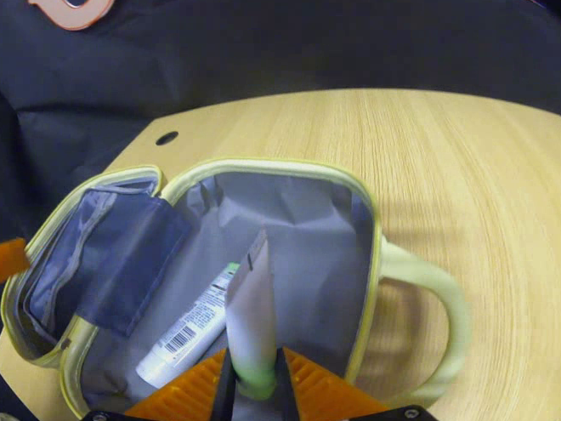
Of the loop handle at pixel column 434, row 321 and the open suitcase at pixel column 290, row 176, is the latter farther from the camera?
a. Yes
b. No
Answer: a. Yes
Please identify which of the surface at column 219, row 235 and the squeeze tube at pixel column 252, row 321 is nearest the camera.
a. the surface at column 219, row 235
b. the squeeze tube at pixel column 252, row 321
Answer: b. the squeeze tube at pixel column 252, row 321
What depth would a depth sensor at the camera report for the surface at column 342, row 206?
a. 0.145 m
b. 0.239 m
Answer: b. 0.239 m
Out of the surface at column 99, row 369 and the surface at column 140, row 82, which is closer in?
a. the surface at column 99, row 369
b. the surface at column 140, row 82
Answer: a. the surface at column 99, row 369
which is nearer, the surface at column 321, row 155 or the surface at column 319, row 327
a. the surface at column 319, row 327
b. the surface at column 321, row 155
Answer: a. the surface at column 319, row 327
